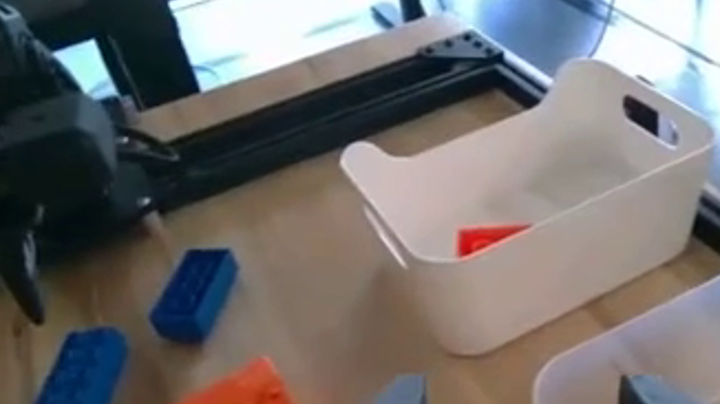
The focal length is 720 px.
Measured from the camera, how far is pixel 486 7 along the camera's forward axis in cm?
300.4

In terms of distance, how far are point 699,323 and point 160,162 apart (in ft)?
1.407

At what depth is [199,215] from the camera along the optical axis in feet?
1.882

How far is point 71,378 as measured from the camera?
42.7 centimetres

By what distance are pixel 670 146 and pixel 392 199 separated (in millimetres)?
181

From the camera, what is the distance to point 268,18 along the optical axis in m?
3.254

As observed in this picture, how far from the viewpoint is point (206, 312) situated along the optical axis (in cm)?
46.0

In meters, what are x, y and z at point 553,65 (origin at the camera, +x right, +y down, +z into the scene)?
(0.685, -0.481, 2.517)

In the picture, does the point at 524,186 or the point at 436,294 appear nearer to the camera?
the point at 436,294

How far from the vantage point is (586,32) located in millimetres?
2681

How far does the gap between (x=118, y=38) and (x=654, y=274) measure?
703 millimetres

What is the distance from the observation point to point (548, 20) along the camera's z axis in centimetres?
281.8

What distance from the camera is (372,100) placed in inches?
24.80

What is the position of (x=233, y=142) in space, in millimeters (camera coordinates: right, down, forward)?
(-103, -48, 628)

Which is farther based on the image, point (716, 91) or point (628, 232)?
point (716, 91)

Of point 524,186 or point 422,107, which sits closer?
point 524,186

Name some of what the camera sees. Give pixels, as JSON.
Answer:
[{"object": "bins", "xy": [540, 213]}]

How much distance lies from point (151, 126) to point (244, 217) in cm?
19.2
